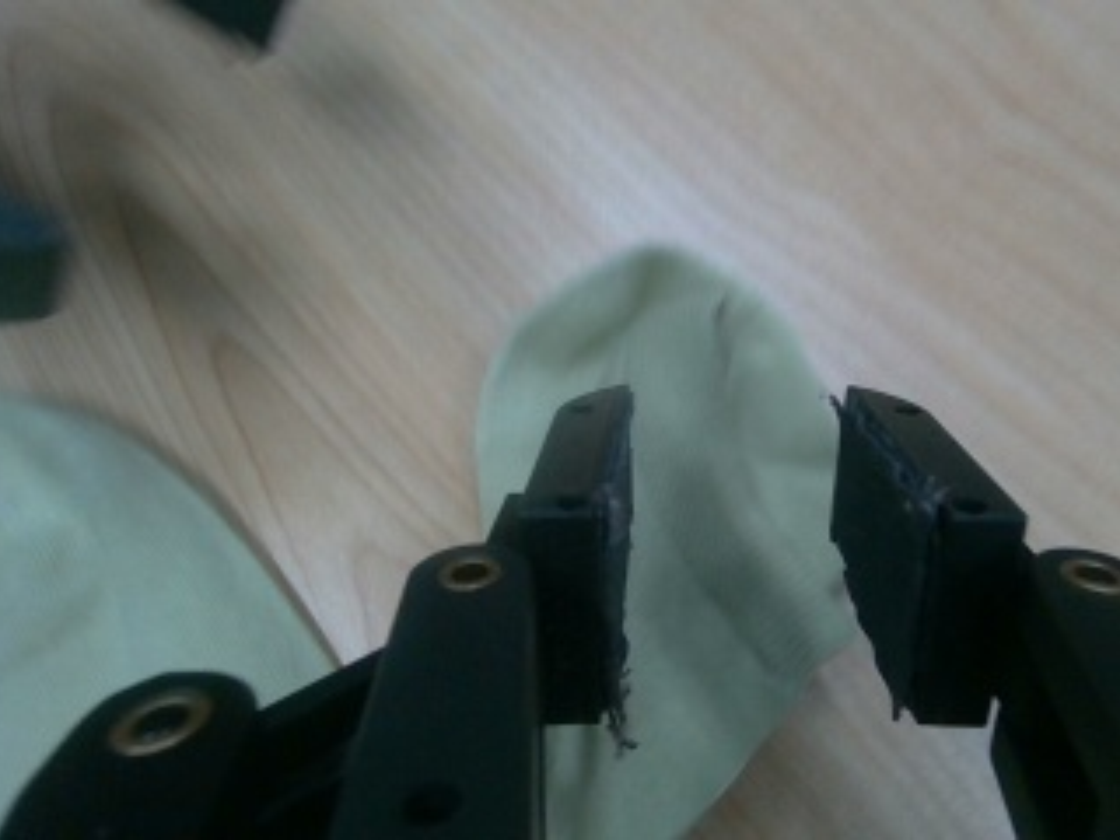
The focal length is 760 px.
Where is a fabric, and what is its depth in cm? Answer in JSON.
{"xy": [652, 327], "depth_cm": 16.4}
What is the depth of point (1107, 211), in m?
0.19
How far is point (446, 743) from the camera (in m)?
0.05
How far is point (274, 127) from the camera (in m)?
0.19
